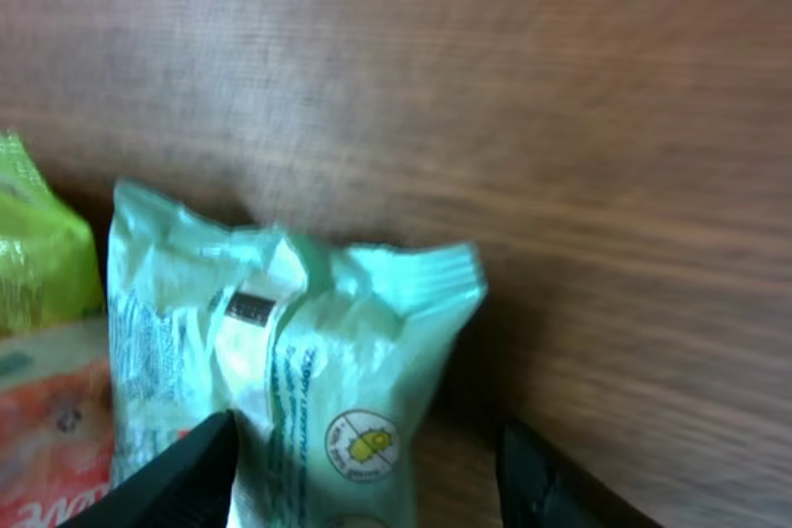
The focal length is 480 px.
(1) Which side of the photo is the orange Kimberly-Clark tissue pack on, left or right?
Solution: left
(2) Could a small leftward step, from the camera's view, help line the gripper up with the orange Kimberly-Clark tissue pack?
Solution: yes
